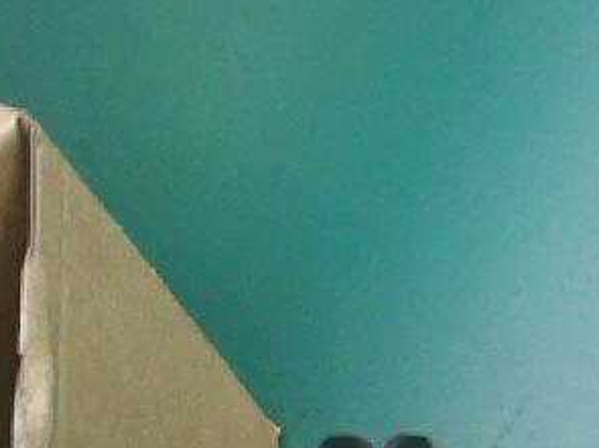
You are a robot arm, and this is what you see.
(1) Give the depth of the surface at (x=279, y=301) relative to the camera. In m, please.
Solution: 0.343 m.
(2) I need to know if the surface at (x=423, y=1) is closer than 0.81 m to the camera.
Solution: Yes.
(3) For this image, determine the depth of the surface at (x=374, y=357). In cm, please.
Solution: 32.7 cm.
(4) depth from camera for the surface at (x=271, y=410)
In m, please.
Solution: 0.328 m.
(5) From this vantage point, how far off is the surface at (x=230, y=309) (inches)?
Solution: 13.6 in.
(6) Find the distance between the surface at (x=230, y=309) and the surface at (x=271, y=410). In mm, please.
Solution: 39 mm.
